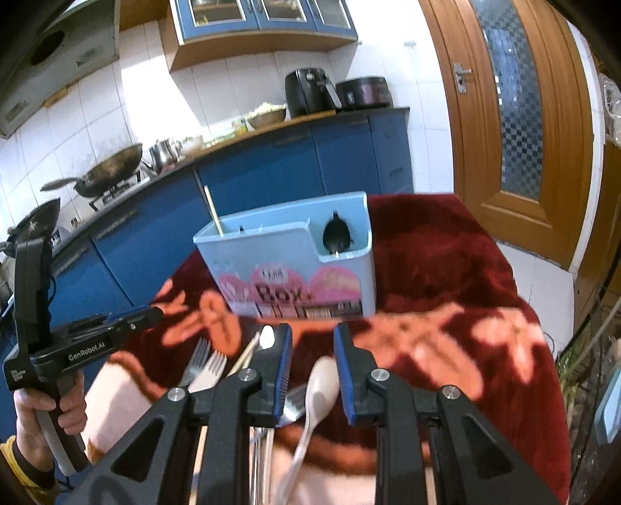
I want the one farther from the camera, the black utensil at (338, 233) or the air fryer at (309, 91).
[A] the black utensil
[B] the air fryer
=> B
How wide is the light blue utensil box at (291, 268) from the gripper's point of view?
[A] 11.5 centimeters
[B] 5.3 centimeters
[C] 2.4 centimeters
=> A
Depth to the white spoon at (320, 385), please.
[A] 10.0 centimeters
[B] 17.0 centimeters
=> B
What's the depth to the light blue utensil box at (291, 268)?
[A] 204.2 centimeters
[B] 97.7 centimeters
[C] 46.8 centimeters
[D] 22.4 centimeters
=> D
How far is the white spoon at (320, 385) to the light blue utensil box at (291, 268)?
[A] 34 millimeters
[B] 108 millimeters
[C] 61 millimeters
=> B
